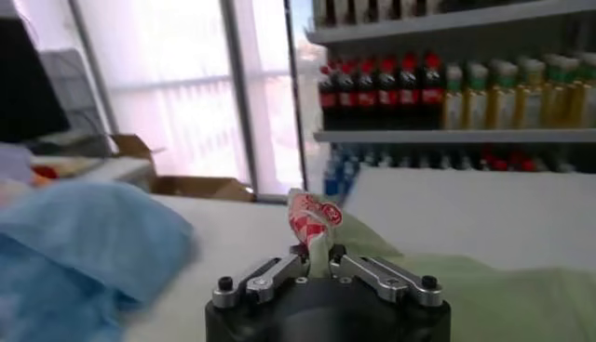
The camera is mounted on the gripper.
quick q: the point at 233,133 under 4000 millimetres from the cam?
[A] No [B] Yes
[B]
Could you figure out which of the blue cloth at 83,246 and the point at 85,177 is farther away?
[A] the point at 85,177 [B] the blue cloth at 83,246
[A]
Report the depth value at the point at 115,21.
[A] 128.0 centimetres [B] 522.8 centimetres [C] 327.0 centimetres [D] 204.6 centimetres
[D]
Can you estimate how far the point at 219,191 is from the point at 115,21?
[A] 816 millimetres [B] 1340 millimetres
[B]
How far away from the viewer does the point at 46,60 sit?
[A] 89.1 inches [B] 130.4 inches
[A]
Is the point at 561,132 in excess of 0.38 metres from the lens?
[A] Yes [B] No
[A]
